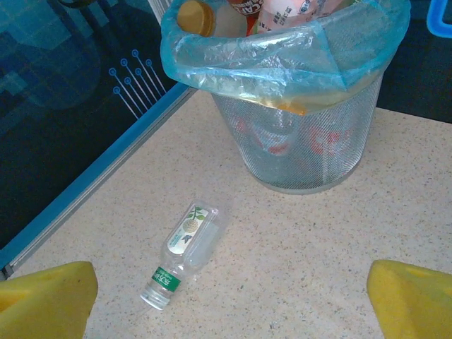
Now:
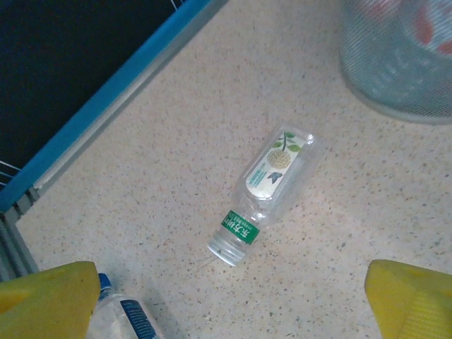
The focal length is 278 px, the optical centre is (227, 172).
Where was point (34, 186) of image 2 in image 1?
[10, 264]
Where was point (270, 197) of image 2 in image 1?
[183, 253]
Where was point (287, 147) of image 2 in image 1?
[196, 217]
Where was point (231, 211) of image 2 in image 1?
[159, 267]
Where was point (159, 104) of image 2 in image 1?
[119, 190]
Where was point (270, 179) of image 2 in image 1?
[183, 240]
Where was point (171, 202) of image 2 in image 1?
[121, 266]
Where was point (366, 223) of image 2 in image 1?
[258, 269]
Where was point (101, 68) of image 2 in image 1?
[76, 164]
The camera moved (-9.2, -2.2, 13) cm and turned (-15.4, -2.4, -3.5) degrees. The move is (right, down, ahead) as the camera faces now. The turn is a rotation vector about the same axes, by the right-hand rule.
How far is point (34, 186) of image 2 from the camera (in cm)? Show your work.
In image 1: (10, 264)
Lens distortion: small
Corrected for the turn = (10, 264) rotated by (15.4, 2.4, 3.5) degrees = (34, 173)
Parallax in y = 173 − 186 = -13 px
Pixels from centre = 173 − 172 = 1 px
Depth = (focal length × move down − pixels from centre × move ahead) ÷ parallax = (278 × (-2.2) − 1 × 13) ÷ (-13) = (-611.6 − 13) ÷ (-13) = -624.6 ÷ (-13) = 48.0 cm
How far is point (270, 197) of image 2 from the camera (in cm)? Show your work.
In image 1: (183, 253)
Lens distortion: small
Corrected for the turn = (183, 253) rotated by (15.4, 2.4, 3.5) degrees = (194, 174)
Parallax in x = 194 − 270 = -76 px
Pixels from centre = 194 − 227 = -33 px
Depth = (focal length × move right − pixels from centre × move ahead) ÷ parallax = (278 × (-9.2) − (-33) × 13) ÷ (-76) = (-2557.6 − (-429)) ÷ (-76) = -2128.6 ÷ (-76) = 28.0 cm
